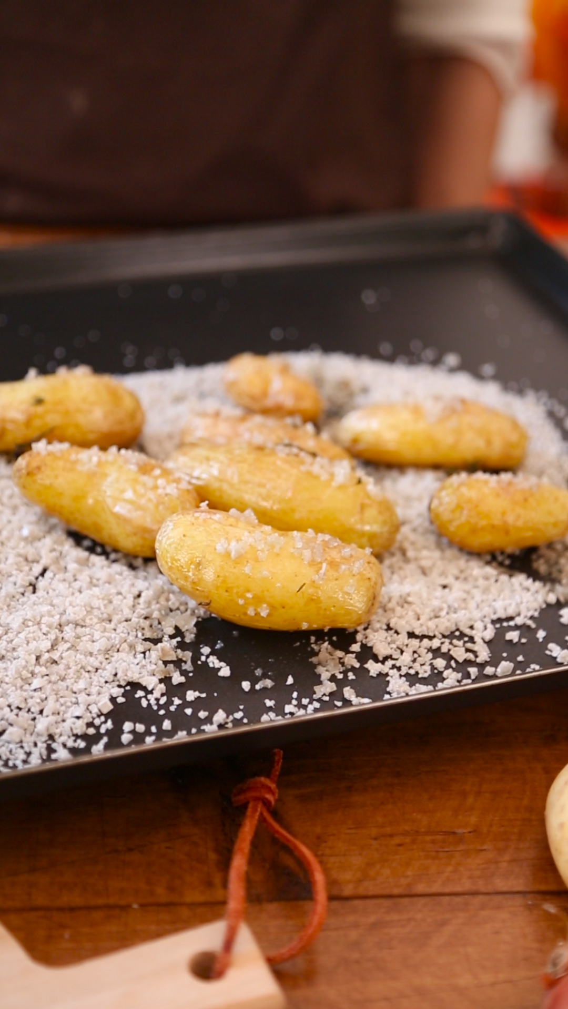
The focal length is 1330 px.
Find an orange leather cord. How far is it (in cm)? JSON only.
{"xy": [240, 861], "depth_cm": 37.3}
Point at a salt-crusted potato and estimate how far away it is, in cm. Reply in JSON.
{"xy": [290, 492], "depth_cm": 45.2}
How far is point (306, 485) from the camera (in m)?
0.45
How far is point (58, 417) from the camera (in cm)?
48.1
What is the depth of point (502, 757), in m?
0.42
